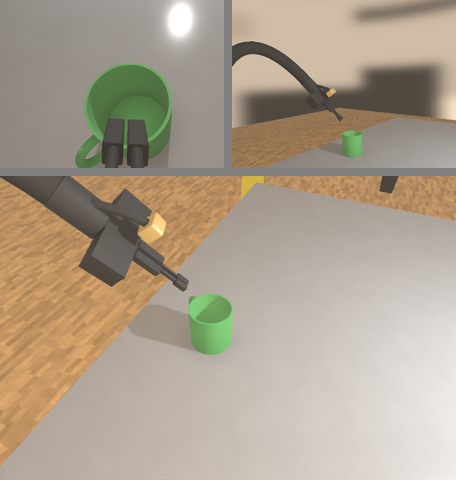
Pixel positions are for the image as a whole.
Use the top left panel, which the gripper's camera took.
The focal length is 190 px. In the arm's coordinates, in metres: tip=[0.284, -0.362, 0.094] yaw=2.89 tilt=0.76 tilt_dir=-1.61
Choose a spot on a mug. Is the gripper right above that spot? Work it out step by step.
Mug: at (127, 102)
Going straight down, the gripper lands at: (138, 146)
Gap right in the image ≈ -0.029 m
Gap up in the image ≈ 0.075 m
Image right, in the arm's axes = (cos(yaw), sin(yaw)) = (cos(2.89), sin(2.89)) = (-0.969, 0.249)
Image up, in the arm's axes = (-sin(yaw), cos(yaw)) = (-0.249, -0.969)
Move = gap right × image right + gap up × image up = -0.029 × (-0.969, 0.249) + 0.075 × (-0.249, -0.969) = (0.009, -0.080) m
Target = tip + move = (0.284, -0.362) + (0.009, -0.080) = (0.293, -0.442) m
Distance to move = √(0.009² + (-0.080)²) = 0.081 m
Lined up (within 0.02 m)? 0.081 ≥ 0.02, so no
